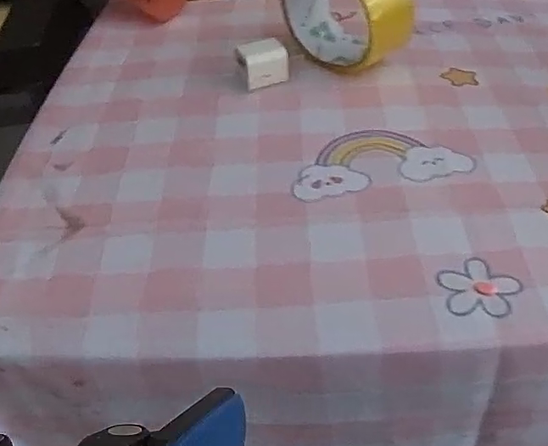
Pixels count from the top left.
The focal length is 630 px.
Query: Which is closer to where the photo was taken from, the spot at pixel <96, 36> or the spot at pixel <399, 334>?
Result: spot at pixel <399, 334>
Query: How far do you reckon the spot at pixel <53, 251> is from the spot at pixel <96, 36>? Use centimeters. Number only.
Result: 24.7
Query: Assess if the spot at pixel <526, 406> is at a larger distance from the camera than the spot at pixel <459, 112>.
Result: No.
Query: farther from camera: the spot at pixel <119, 160> than the spot at pixel <53, 251>?
Result: Yes.
